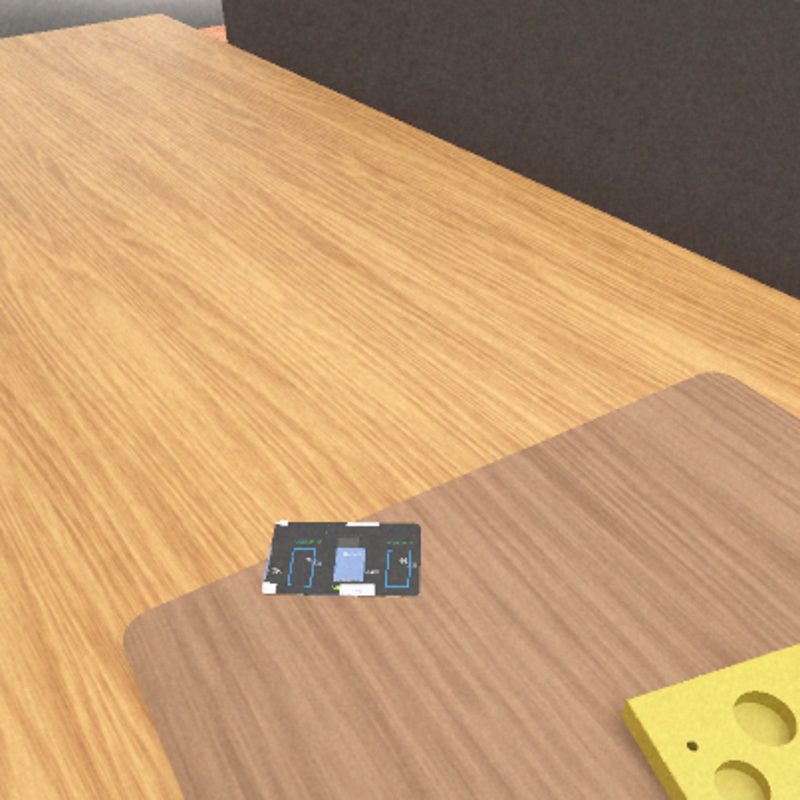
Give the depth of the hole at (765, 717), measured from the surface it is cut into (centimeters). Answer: about 1.0 centimeters
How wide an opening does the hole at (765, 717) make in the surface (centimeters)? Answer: about 2.7 centimeters
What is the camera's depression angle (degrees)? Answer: about 37 deg
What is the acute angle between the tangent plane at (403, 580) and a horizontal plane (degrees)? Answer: about 0 deg
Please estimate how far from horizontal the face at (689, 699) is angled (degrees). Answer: about 0 deg
